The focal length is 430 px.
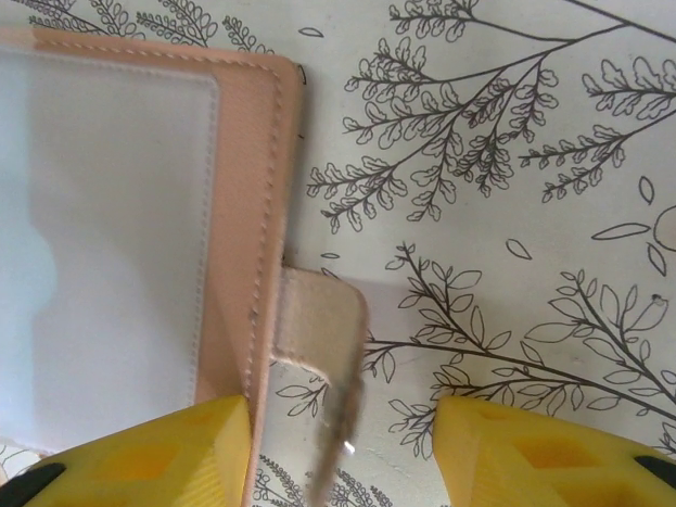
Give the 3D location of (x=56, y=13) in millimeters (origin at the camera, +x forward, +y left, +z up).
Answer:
(94, 63, 53)

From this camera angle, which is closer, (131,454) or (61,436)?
(131,454)

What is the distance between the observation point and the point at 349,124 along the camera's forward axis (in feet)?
0.276

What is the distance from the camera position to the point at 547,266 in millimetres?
81

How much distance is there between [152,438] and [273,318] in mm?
33

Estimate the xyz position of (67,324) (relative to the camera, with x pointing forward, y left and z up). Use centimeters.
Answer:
(10.7, 6.8, -1.8)

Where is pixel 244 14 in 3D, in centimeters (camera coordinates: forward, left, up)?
(8.5, 1.9, 4.8)

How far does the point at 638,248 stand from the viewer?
7.7 centimetres

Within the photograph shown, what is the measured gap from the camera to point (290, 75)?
0.083m

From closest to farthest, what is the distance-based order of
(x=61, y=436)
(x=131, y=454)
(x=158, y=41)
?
(x=131, y=454) < (x=158, y=41) < (x=61, y=436)

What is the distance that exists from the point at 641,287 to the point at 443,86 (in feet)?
0.173

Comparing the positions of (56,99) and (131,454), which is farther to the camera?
(56,99)

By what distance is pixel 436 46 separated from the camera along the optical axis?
3.07 inches

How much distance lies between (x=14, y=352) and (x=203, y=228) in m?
0.068

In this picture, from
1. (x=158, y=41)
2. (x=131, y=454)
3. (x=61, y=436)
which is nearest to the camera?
(x=131, y=454)

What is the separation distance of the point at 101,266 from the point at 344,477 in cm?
7.6

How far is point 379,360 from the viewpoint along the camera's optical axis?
3.62 inches

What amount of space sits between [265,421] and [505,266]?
6.6 cm

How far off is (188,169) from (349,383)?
0.193ft

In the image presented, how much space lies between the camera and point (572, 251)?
79 millimetres

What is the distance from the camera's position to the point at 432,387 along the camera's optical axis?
0.090 meters

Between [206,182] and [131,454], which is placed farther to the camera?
[206,182]

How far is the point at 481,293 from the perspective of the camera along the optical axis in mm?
85
